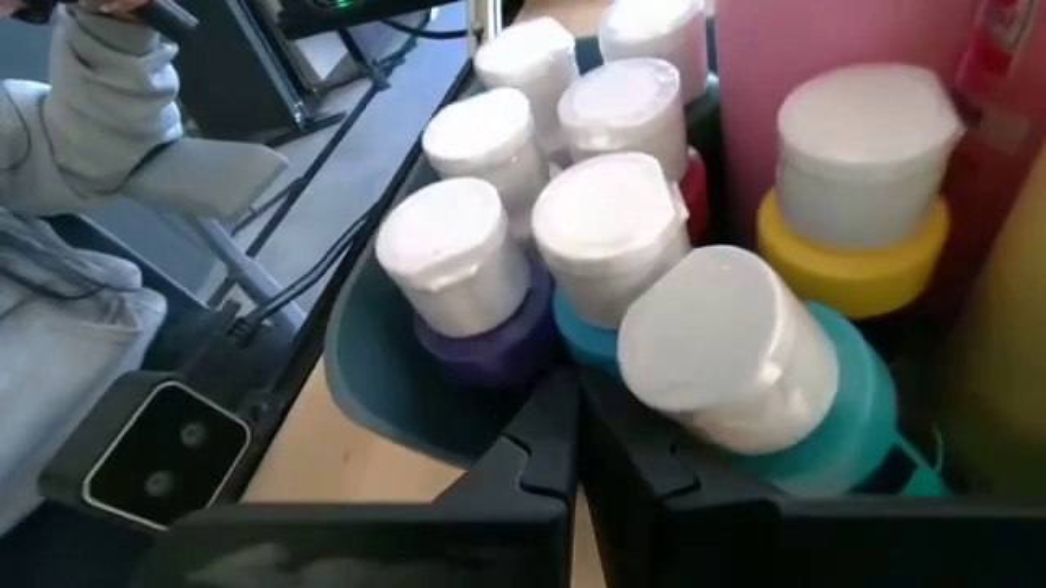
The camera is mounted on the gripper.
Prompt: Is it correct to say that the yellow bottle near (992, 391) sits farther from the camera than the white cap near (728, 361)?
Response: yes

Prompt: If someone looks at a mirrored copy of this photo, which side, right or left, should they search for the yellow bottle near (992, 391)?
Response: left

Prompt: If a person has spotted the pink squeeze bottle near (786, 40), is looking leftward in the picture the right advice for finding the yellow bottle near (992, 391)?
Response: no

